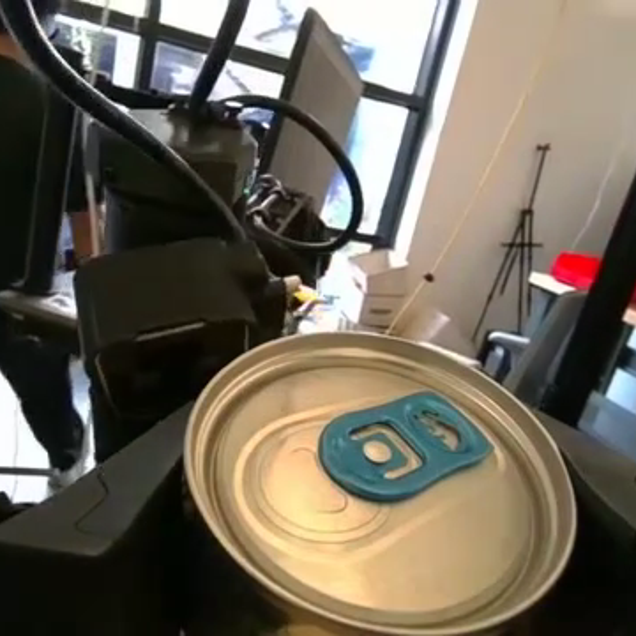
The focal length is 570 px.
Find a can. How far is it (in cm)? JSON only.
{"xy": [428, 562], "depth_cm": 7.3}
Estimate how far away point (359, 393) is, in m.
0.095
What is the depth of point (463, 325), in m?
3.689
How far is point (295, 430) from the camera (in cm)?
8.7
